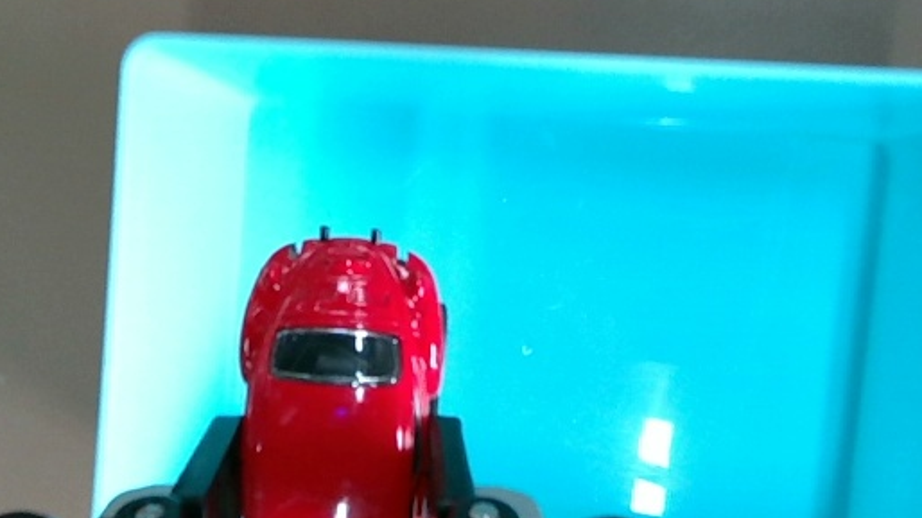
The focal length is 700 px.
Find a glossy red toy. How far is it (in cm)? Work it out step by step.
Pixel: (338, 454)
Opposite edges: (242, 429), (428, 437)
Size in pixels = √((428 - 242)² + (437 - 429)²) = 186 px
Actual size ≈ 3.8 cm
Distance from the camera = focal length × actual size / size in pixels = 700 × 3.8 / 186 = 14.3 cm
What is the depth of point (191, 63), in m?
0.28
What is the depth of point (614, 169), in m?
0.31
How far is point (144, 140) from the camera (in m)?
0.26
